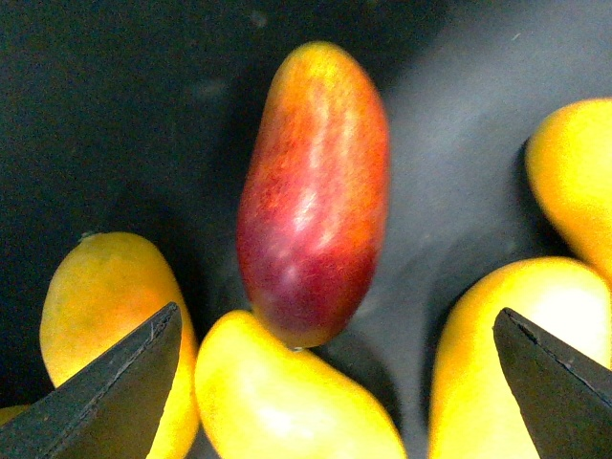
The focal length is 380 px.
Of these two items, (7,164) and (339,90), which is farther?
(7,164)

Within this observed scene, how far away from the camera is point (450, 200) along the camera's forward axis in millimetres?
175

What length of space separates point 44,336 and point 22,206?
96 millimetres

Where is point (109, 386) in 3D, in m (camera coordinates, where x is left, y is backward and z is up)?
(0.036, -0.070, -0.028)

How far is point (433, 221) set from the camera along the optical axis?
0.579 ft

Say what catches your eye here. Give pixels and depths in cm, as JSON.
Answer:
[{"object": "dark red mango", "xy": [314, 190], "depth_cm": 12.6}]

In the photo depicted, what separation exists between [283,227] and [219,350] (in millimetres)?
68

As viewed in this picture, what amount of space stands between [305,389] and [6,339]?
0.610 feet

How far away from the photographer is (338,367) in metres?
0.18

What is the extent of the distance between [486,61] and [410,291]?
0.11 m

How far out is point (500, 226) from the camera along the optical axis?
0.560 ft

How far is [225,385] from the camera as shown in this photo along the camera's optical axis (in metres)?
0.16

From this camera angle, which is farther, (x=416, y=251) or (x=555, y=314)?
(x=416, y=251)

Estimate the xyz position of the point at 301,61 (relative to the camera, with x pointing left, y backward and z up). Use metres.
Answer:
(0.002, -0.135, 0.061)

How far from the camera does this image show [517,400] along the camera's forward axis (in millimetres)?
91

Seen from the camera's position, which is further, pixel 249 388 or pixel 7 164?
pixel 7 164

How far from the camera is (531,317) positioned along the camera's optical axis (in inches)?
5.26

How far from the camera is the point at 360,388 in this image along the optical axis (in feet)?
0.55
